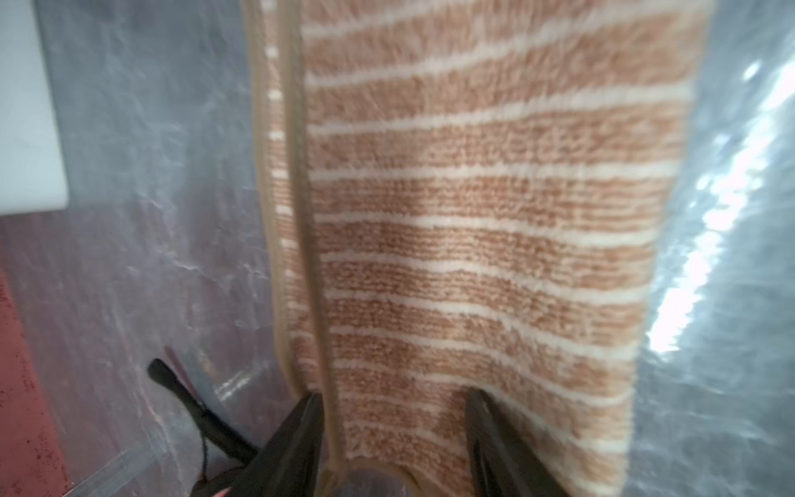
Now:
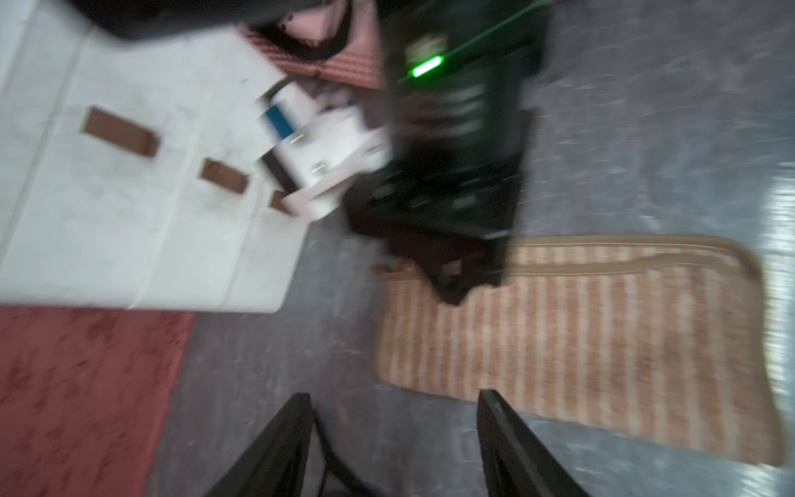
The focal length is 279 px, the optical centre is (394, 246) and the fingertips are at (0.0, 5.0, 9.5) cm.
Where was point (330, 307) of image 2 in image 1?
[133, 187]
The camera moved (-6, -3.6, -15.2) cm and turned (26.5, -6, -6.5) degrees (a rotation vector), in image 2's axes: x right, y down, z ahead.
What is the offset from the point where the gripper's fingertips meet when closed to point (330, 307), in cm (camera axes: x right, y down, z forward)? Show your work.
Same point in image 1: (133, 187)
Lens distortion: small
With the camera's turn undone = (133, 187) rotated by (-26.5, 6, 6.5) degrees = (186, 292)
Shift in x = 186 - 330 = -144 px
Pixels from centre = 186 - 394 = -208 px
Depth = (focal length × move right - pixels from centre × move ahead) / shift = (279 × (-6) - (-208) × (-15.2)) / (-144) = (-1674 - 3161.6) / (-144) = -4835.6 / (-144) = 33.6 cm
Right of the camera ≈ -7.8 cm
Down from the camera ≈ 6.9 cm
Offset = (right, down, depth) - fingertips = (-7.8, 6.9, 33.6) - (0.0, 5.0, 9.5) = (-7.8, 1.9, 24.1) cm
Would the fingertips close on that exact spot? no
